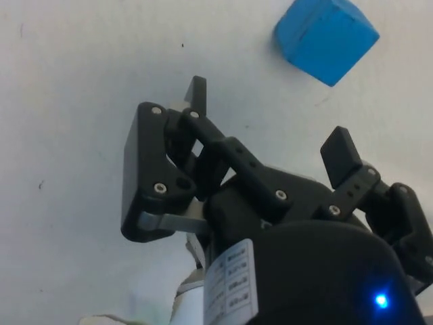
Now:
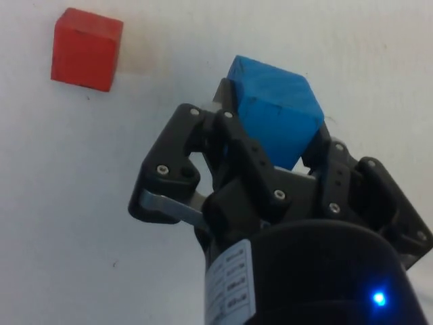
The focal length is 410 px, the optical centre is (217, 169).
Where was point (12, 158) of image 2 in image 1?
out of view
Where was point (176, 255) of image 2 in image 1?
[118, 172]
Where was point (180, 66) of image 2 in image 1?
out of view
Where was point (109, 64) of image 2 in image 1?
out of view
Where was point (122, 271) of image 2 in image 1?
[53, 193]
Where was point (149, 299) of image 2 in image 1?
[96, 228]
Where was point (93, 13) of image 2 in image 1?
out of view
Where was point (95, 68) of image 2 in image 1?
out of view
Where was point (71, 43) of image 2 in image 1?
out of view
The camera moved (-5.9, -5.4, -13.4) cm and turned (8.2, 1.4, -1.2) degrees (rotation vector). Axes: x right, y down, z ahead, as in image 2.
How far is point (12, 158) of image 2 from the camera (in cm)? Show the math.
In image 1: out of view, so can't triangulate
Estimated depth ≈ 45.1 cm
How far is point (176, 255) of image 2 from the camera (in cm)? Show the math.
In image 1: (118, 172)
Lens distortion: small
With the camera's turn undone = (118, 172) rotated by (-8.2, -1.4, 1.2) degrees = (105, 229)
Disparity in x = 105 − 176 = -71 px
Pixels from centre = 105 − 217 = -112 px
Depth = (focal length × move right − pixels from centre × move ahead) ÷ disparity = (410 × (-5.9) − (-112) × (-13.4)) ÷ (-71) = (-2419 − 1500.8) ÷ (-71) = -3919.8 ÷ (-71) = 55.2 cm
